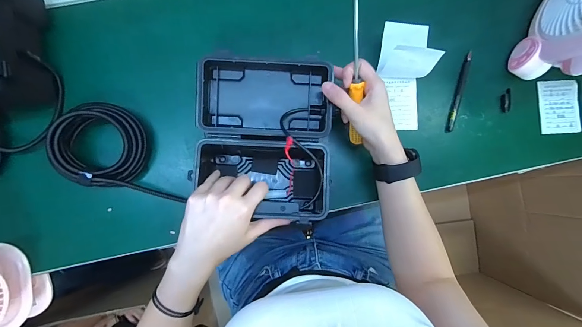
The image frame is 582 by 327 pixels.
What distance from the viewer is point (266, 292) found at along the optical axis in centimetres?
47.1

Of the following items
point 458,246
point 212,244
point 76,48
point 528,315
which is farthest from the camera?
point 458,246

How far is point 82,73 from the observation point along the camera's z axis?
45.3 cm

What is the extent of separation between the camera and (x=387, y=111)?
38.0cm

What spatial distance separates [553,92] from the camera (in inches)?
18.58

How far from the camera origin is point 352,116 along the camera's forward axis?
1.217 feet

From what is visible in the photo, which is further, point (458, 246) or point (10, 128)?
point (458, 246)

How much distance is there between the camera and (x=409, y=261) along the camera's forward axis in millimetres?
396

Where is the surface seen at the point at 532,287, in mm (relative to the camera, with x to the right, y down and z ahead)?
(736, 379, 887)

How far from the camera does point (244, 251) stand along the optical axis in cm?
59.3

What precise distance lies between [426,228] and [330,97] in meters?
0.221

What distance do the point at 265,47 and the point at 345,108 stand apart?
0.639ft

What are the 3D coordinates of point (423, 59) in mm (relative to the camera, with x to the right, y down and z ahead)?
(185, -146, 407)

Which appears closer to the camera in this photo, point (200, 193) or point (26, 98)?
point (200, 193)

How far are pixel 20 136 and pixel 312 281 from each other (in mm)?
508

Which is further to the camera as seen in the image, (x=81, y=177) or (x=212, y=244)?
(x=81, y=177)

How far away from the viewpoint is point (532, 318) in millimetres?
861

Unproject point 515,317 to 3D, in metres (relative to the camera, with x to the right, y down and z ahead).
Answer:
(0.700, 0.480, 0.905)

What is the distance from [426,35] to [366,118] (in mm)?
189

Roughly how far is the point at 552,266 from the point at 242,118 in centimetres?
96.9

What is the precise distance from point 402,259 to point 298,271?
174 millimetres

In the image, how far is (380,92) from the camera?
37.5 centimetres

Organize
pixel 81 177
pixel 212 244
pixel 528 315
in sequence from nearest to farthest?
pixel 212 244 < pixel 81 177 < pixel 528 315
